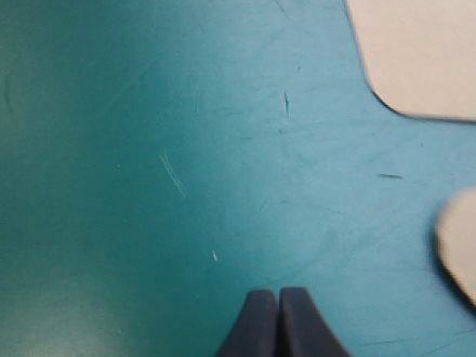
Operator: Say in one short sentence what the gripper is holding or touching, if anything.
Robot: The gripper doesn't appear to be holding anything.
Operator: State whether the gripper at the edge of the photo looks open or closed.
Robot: Closed, or nearly so
Operator: Please find the distance between the bare teal-green cover at pixel column 93, row 171 and the gripper's fingertips.
Robot: 116 millimeters
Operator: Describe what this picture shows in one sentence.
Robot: A scuffed teal-green surface fills most of the view, with two pale beige objects partly visible at the right and dark gripper tips at the bottom edge.
